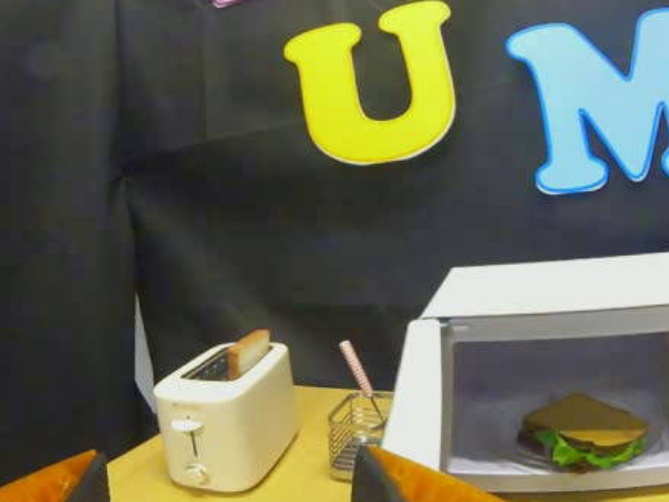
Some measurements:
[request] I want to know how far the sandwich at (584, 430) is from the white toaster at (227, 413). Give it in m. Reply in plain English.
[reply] My estimate is 0.38m.
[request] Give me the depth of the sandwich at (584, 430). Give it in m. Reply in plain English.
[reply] 0.44m.
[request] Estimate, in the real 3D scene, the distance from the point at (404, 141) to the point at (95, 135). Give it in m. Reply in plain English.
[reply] Approximately 0.64m.
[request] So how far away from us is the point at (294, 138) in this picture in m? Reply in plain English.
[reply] Maybe 0.90m.
